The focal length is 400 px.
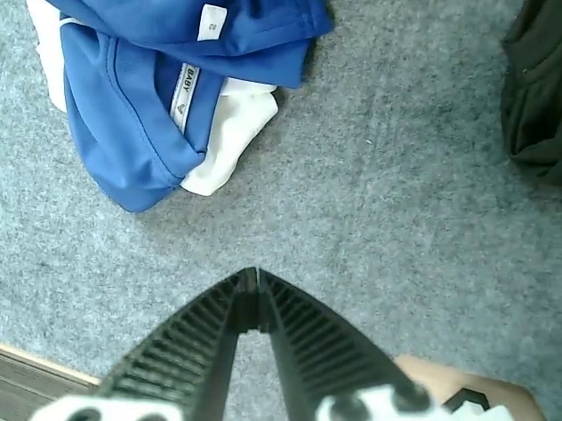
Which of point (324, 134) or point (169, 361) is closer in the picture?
point (169, 361)

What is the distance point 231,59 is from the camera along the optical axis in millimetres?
227

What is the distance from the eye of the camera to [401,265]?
9.91 inches

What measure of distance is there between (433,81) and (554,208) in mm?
100

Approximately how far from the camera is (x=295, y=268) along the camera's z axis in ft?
0.880

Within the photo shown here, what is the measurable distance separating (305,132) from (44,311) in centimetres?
24.8

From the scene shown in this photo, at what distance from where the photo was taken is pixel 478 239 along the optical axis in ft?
0.788

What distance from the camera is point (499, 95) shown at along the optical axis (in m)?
0.230

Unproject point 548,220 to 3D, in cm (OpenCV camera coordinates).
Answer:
(15.3, 0.6, 23.1)

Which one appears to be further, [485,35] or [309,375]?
[485,35]

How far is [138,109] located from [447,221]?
0.634ft

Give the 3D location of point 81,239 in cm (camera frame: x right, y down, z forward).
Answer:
(-15.1, 2.2, 30.3)

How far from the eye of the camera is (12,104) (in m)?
0.303

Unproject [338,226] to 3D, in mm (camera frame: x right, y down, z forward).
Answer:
(37, 10, 259)

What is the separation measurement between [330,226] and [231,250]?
71mm

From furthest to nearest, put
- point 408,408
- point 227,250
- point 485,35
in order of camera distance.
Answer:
1. point 227,250
2. point 485,35
3. point 408,408

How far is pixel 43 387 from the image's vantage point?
3.752 ft

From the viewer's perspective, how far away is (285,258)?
269 millimetres

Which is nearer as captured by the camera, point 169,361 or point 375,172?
point 169,361

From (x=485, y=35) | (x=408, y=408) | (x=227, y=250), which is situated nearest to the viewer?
(x=408, y=408)

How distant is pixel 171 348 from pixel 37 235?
0.895 feet

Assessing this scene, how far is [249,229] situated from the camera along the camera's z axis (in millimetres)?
273

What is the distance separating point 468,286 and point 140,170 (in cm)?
20.7
